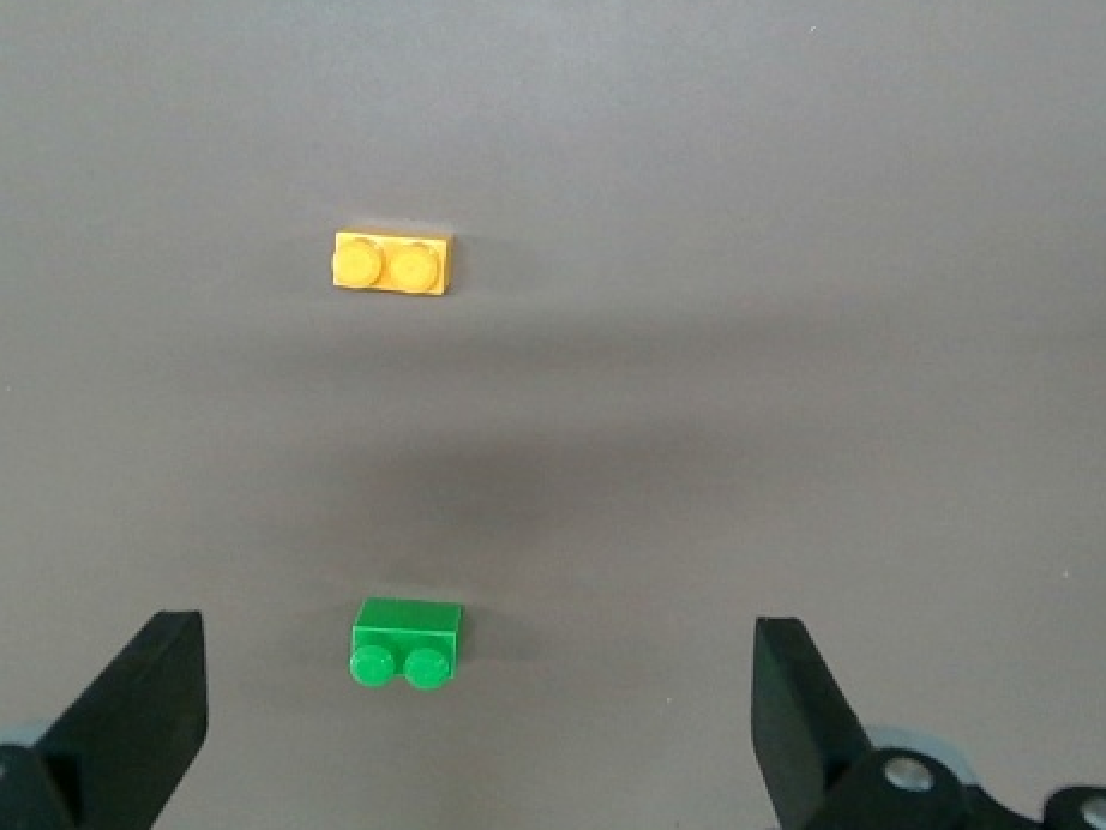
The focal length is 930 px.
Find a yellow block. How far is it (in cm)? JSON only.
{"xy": [373, 262], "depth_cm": 51.7}
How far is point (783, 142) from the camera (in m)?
0.55
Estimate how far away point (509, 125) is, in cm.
55.0
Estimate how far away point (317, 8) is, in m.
0.54
